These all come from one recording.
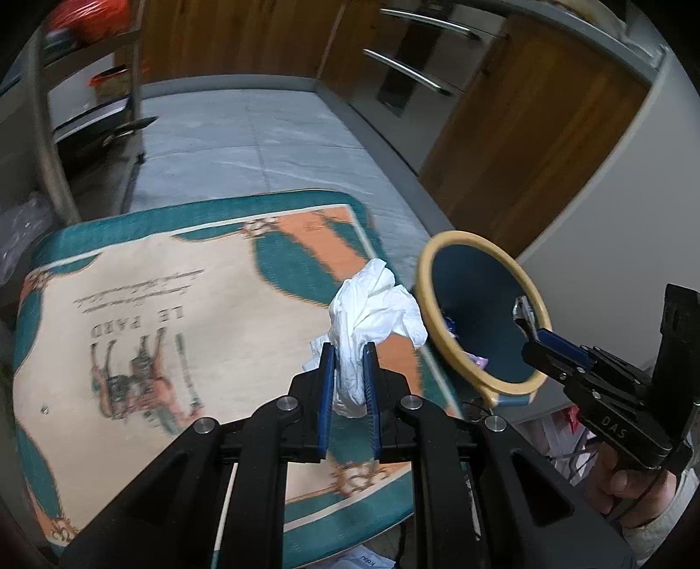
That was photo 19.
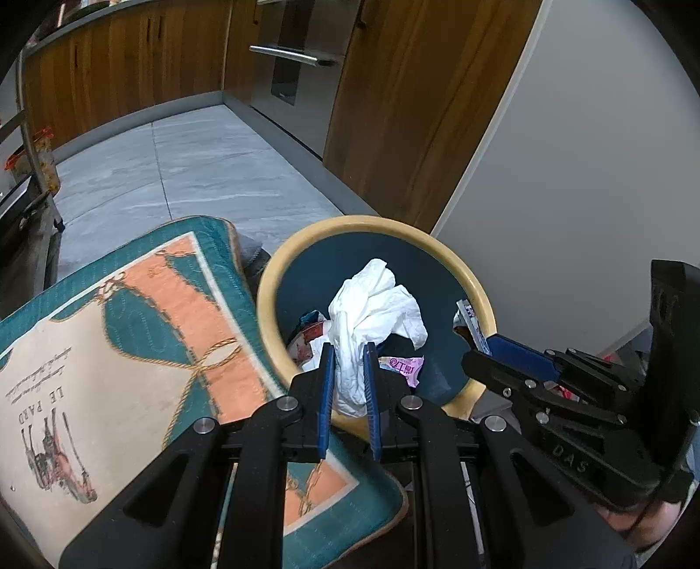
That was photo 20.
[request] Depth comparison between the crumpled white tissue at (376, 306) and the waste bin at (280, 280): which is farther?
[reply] the waste bin
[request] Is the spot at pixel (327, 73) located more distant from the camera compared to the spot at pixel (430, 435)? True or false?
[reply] true
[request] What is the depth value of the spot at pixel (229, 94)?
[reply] 106.9 centimetres
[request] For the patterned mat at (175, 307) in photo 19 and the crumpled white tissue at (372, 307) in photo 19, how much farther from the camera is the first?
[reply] 9.2 centimetres
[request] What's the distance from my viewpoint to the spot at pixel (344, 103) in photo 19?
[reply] 107.1 centimetres
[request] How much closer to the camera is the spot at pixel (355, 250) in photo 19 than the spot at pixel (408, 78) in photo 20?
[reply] 5.0 centimetres
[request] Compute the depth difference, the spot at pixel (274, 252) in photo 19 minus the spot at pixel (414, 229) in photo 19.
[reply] -49.5 centimetres
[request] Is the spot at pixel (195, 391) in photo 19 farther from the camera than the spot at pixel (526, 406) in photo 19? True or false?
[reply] false
